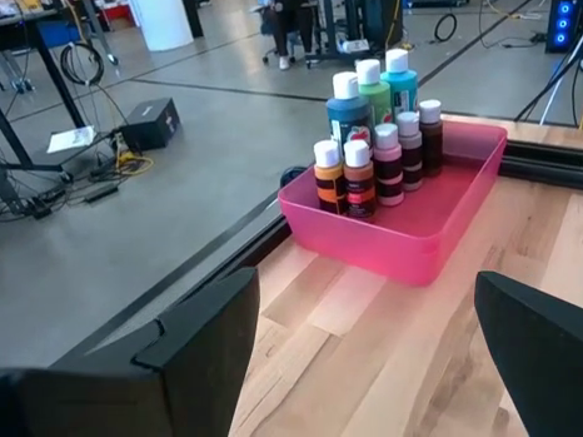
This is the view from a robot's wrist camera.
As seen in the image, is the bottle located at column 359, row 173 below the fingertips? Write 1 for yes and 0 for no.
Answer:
0
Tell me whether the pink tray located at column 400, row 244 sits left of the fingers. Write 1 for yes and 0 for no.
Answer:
0
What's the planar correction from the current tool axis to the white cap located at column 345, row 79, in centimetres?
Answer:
right: 0.4 centimetres / up: 4.4 centimetres
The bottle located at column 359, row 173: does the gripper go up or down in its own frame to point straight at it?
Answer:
down
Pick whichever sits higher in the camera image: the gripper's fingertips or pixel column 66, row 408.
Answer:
the gripper's fingertips
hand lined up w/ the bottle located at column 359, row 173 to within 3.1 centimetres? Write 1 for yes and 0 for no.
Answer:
0
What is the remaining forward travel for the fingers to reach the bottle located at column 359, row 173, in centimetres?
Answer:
34.2 centimetres
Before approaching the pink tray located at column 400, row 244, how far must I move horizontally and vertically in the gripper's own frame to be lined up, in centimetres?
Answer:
right: 5.2 centimetres / down: 9.5 centimetres
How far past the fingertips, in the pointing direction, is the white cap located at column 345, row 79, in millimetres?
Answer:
366 millimetres
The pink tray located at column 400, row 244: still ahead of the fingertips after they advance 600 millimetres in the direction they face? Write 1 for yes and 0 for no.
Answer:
0
